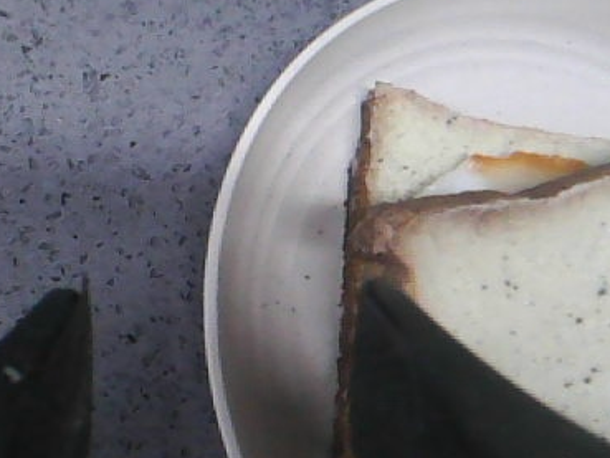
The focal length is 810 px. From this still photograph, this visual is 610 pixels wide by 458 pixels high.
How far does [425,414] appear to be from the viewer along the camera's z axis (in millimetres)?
94

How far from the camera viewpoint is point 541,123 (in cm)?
25.2

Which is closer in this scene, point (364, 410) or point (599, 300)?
point (364, 410)

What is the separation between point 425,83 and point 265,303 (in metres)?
0.08

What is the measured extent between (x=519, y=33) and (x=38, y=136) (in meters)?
0.14

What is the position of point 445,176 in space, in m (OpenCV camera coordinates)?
(0.036, -0.014, 0.216)

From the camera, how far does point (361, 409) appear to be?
0.12 m

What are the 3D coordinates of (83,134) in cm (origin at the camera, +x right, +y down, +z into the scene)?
(-6.0, -2.5, 21.5)

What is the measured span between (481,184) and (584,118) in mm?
58

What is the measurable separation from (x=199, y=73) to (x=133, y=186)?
0.04m

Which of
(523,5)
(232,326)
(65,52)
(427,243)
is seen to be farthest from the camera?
(523,5)

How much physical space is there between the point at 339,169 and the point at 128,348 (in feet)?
0.25

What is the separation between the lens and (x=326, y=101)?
227 mm

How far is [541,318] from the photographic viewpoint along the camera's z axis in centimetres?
18.4

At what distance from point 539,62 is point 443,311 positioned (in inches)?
4.32

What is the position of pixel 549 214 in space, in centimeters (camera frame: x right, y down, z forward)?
(5.2, -0.4, 18.3)

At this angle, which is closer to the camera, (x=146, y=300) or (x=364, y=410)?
(x=364, y=410)

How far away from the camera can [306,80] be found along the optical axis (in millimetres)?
214

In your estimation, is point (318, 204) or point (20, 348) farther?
point (318, 204)

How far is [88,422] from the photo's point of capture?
11.7 cm

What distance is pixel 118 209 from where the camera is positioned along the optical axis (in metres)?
0.21

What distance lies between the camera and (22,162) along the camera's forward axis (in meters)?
0.21

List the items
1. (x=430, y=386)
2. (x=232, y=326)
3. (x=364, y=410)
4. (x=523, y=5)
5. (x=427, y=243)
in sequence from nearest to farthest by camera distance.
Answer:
1. (x=430, y=386)
2. (x=364, y=410)
3. (x=427, y=243)
4. (x=232, y=326)
5. (x=523, y=5)
